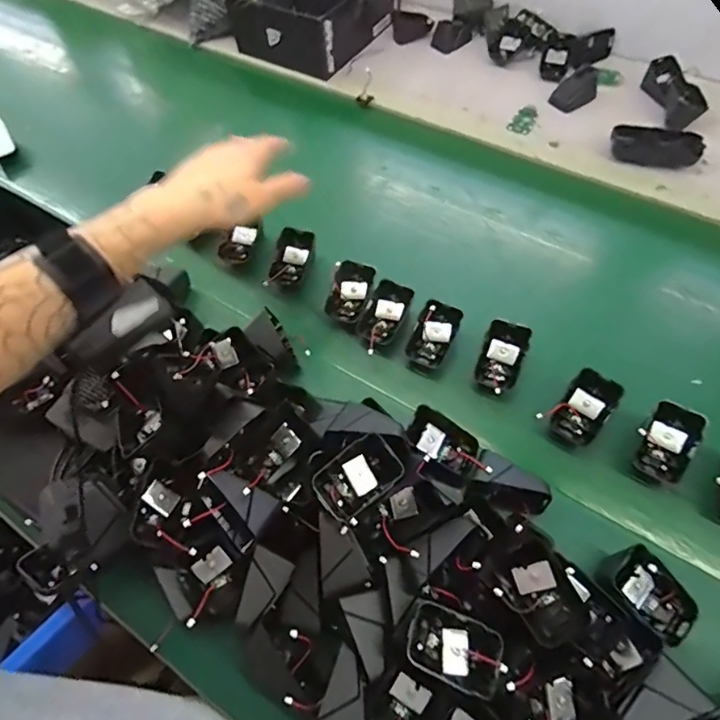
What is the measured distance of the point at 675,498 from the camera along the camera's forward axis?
0.44 m

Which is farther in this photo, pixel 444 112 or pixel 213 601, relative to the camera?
pixel 444 112

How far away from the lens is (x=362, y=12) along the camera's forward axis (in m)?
0.77

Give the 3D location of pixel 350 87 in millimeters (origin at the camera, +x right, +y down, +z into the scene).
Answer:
(-15, -432, 754)

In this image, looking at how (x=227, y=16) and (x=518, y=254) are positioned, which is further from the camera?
(x=227, y=16)

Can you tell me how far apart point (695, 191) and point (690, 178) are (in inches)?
1.01

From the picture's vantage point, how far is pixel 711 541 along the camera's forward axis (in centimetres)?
41.9

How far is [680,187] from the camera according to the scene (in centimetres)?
61.1

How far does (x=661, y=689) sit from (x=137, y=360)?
1.613 ft

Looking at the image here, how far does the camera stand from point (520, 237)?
596 millimetres

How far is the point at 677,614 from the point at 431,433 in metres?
0.24

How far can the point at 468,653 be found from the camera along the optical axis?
0.35m

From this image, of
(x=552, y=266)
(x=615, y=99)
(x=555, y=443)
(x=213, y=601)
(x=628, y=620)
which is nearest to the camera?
(x=628, y=620)

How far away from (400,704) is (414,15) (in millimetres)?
988

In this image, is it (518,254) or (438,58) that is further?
(438,58)

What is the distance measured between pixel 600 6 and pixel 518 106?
1.082ft

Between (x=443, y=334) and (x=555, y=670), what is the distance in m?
0.30

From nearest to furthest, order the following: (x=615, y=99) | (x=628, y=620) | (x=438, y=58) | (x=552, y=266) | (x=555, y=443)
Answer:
(x=628, y=620), (x=555, y=443), (x=552, y=266), (x=615, y=99), (x=438, y=58)

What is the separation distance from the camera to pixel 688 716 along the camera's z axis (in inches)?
12.65

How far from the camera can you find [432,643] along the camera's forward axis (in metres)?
0.35

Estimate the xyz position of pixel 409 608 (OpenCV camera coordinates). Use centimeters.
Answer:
(3.8, 19.1, 37.0)

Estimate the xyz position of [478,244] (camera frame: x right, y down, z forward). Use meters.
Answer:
(0.150, -0.146, 0.598)

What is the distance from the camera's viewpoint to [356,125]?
756mm
